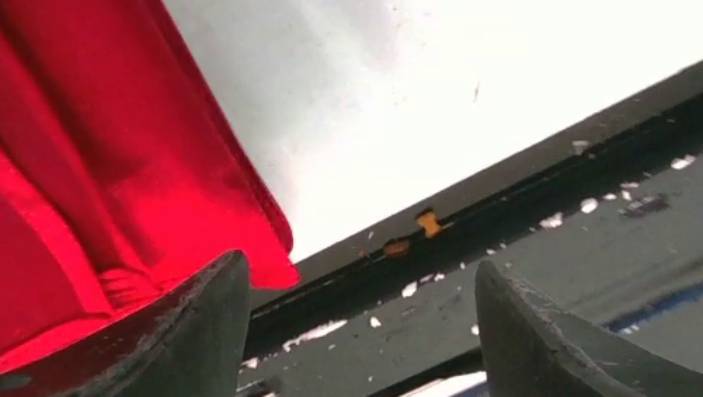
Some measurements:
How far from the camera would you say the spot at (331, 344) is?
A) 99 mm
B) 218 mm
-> B)
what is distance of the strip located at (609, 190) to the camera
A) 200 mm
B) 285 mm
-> A)
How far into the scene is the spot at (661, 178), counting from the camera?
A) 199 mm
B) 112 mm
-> A)
